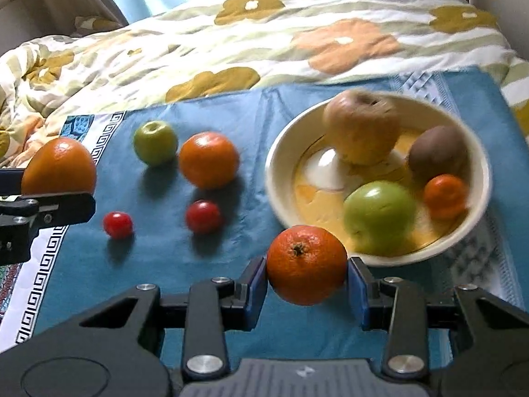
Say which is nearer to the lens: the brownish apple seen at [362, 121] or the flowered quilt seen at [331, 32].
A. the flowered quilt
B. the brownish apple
B

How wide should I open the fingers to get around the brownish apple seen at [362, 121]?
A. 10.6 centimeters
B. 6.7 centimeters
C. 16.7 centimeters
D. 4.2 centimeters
B

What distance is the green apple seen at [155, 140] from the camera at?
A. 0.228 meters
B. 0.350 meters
B

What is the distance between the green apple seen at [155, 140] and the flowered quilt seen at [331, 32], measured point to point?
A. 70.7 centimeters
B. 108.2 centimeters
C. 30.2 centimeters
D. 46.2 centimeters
A

